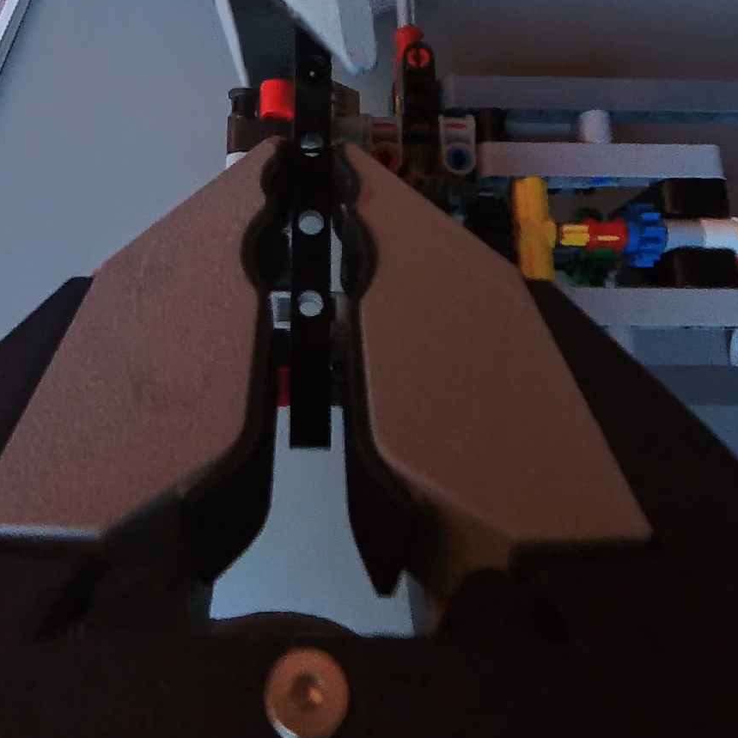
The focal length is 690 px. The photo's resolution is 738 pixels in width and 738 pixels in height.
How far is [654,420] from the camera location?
0.267ft

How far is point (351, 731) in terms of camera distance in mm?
55

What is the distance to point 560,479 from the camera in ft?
0.247

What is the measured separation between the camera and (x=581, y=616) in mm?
66

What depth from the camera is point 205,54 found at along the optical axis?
210mm
